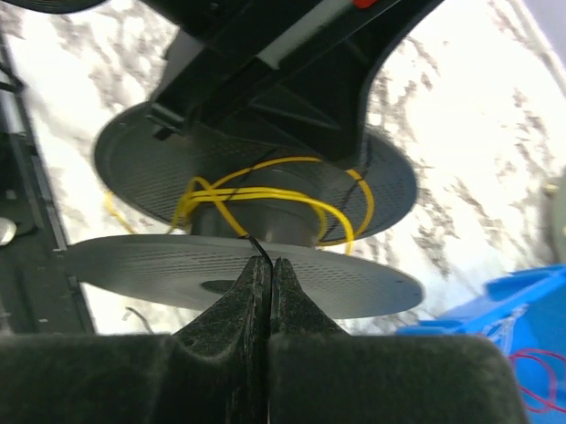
If you stretched a string from the surface at (242,218) straight to the surface at (264,134), how long would it be? -> 5.1 centimeters
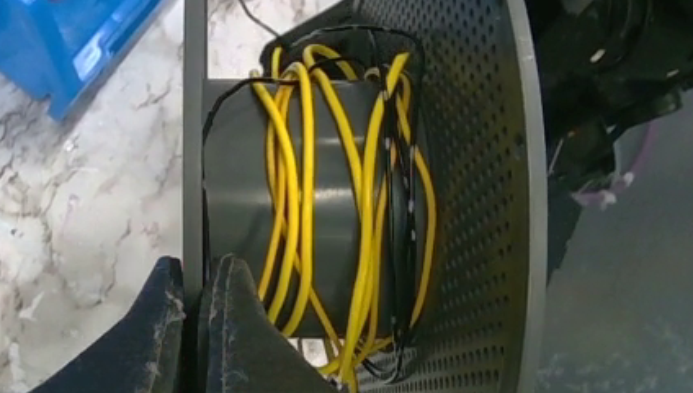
If you stretched a string from the surface at (455,107) straight to the surface at (218,339), how long would it be? -> 9.4 centimeters
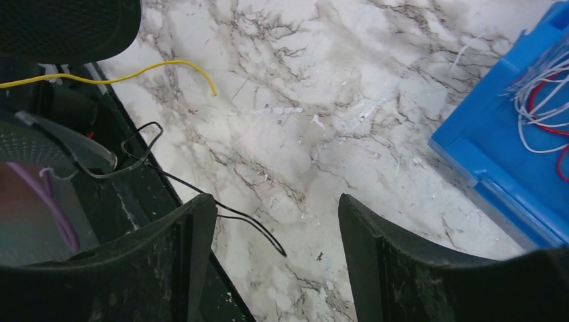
If you stretched a string from the surface at (202,300) straight to the surface at (546,183), how long would it be? -> 32.5 centimeters
